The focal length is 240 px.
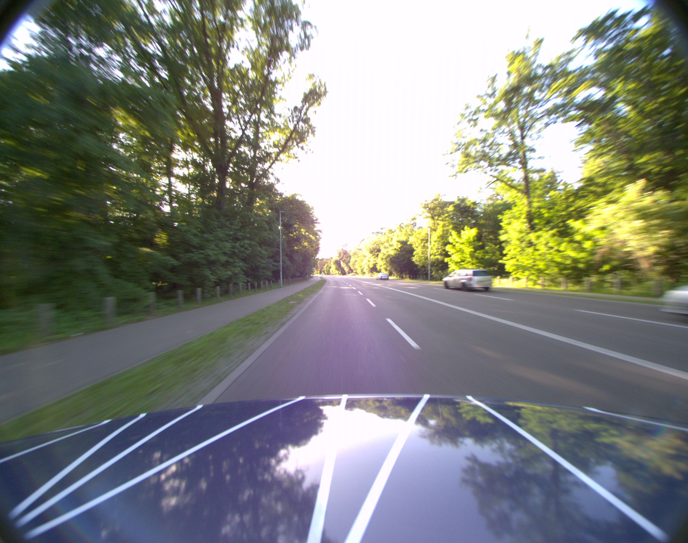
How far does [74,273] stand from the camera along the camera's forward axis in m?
8.55

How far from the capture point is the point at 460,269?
29978 millimetres

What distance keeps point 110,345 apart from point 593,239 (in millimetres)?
24758

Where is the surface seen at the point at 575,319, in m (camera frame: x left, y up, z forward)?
(-6.85, -1.36, 7.18)

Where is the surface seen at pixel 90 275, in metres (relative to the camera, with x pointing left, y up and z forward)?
(9.20, -0.06, 8.71)

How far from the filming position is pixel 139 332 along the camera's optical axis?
7162mm

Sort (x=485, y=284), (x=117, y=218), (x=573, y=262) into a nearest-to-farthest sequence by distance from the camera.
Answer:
(x=117, y=218)
(x=485, y=284)
(x=573, y=262)

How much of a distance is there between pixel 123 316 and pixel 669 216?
2506cm

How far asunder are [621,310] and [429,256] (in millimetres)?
32817

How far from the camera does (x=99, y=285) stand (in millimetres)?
8822

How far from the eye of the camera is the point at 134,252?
10.5 metres

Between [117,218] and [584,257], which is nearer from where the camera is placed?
[117,218]

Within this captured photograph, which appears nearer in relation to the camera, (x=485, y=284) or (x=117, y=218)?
(x=117, y=218)

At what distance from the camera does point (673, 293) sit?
37.1 ft

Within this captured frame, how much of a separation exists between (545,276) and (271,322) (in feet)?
71.8

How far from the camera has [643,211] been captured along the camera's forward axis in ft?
42.7

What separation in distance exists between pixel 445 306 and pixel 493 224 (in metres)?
31.4

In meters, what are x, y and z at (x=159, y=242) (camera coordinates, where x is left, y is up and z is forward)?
(9.35, 1.61, 12.14)

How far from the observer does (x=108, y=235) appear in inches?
370

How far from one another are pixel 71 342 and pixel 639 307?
1779 cm

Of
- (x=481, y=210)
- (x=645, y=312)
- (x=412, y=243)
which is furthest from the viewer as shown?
(x=412, y=243)

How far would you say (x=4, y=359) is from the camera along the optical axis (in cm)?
492

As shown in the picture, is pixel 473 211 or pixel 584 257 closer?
pixel 584 257
